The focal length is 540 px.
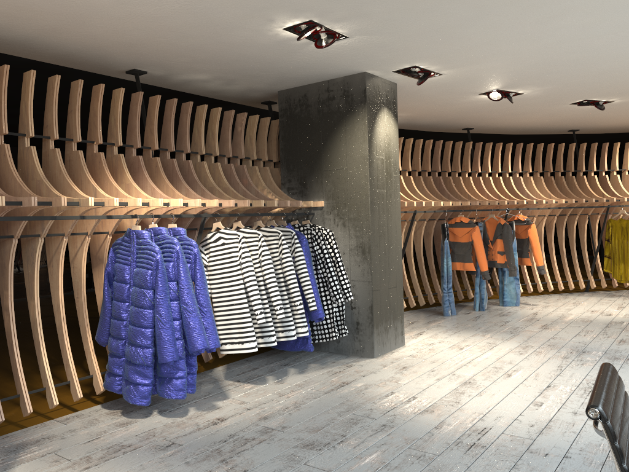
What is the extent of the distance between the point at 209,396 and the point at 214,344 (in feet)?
1.89

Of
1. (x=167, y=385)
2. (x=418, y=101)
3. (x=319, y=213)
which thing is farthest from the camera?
(x=418, y=101)

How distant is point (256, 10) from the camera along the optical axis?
3.65m

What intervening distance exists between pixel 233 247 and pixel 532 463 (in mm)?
2605

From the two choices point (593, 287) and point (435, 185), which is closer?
point (435, 185)

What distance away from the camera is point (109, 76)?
5.59 metres

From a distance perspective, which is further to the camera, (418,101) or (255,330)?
(418,101)

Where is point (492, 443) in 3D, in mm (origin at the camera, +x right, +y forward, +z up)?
(1058, 3242, -1290)

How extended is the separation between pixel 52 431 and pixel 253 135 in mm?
3410

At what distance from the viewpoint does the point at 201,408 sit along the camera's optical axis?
4.01m

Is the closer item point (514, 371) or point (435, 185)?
point (514, 371)

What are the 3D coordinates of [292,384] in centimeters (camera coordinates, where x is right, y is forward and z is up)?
(-18, 453, -131)

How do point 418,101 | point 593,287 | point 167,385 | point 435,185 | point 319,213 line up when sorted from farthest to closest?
point 593,287 → point 435,185 → point 418,101 → point 319,213 → point 167,385

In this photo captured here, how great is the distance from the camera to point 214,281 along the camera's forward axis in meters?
4.58

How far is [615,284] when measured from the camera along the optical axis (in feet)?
29.7

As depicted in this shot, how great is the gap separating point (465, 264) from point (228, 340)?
13.8 ft

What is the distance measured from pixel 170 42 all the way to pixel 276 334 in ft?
8.48

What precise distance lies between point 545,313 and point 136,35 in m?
6.10

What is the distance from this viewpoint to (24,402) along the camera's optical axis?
12.3 feet

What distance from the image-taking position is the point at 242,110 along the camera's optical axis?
24.6 feet

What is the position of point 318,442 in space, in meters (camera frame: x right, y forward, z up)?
(0.02, 3.33, -1.32)

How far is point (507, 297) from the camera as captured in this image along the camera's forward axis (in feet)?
26.4

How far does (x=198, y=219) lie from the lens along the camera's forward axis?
16.6 feet
